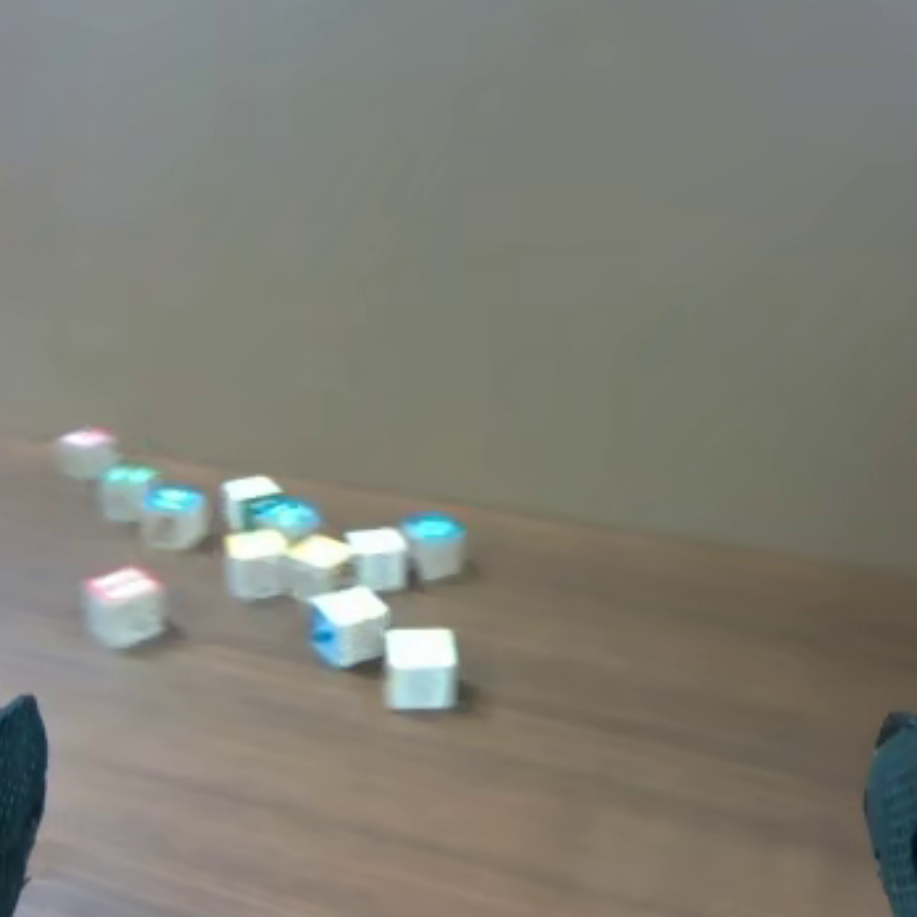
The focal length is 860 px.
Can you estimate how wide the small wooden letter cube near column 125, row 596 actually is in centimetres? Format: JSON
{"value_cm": 4.4}
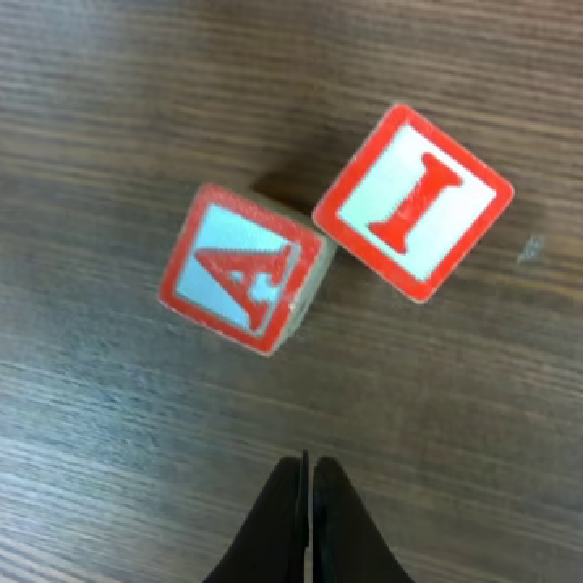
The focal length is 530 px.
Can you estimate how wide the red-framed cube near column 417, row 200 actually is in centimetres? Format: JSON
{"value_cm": 3.0}
